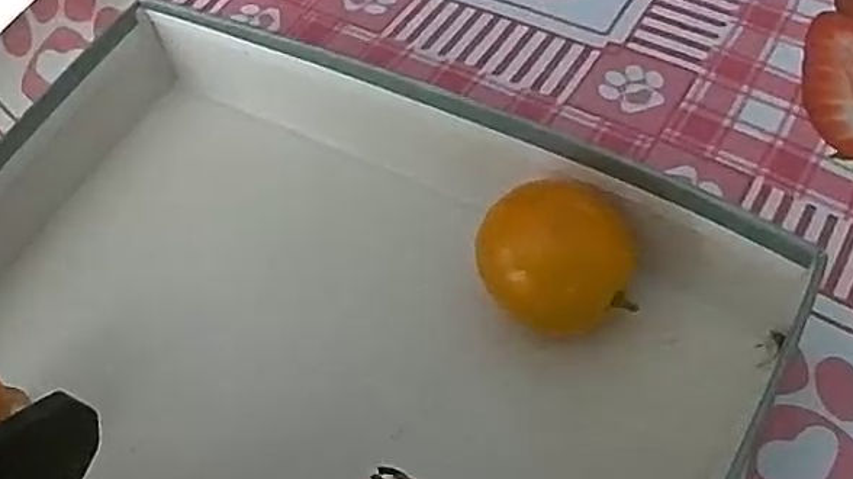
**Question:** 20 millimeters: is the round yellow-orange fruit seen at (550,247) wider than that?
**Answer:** Yes.

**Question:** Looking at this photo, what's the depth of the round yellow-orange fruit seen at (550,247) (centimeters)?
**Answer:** 19.1 centimeters.

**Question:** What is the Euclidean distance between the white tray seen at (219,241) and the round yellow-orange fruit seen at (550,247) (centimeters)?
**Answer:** 9.7 centimeters.

